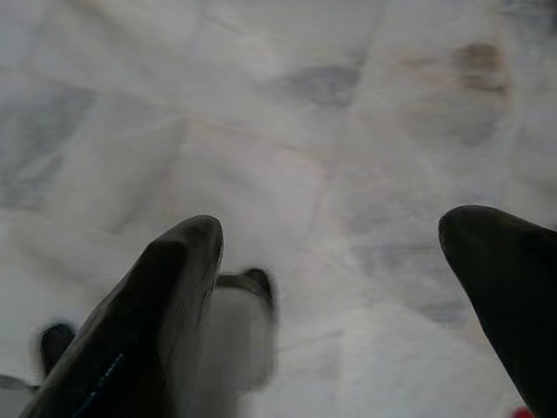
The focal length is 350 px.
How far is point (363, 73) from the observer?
0.669 m

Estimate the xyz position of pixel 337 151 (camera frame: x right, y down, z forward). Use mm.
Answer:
(104, -100, 640)

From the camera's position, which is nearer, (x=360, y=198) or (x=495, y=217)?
(x=495, y=217)

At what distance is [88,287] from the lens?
61.8cm

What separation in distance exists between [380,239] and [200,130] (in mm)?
380

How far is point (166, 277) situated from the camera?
6.4 centimetres

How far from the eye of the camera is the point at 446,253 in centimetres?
10.0

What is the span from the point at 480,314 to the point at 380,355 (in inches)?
23.46

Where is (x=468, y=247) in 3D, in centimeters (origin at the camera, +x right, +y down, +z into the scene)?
(4.7, 1.0, 8.8)

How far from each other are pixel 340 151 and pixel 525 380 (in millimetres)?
587

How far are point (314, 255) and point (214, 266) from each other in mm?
540

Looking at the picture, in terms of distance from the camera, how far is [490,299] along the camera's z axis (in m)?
0.080

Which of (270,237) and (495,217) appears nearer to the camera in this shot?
(495,217)

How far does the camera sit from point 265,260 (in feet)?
2.047

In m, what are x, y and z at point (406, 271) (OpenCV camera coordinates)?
(0.227, 0.116, 0.631)

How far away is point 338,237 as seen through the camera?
630mm

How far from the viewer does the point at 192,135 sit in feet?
2.095

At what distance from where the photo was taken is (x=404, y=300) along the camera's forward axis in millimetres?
628

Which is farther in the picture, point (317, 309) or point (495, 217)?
point (317, 309)

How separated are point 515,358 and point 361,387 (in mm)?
616

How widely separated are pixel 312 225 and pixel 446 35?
0.535 meters
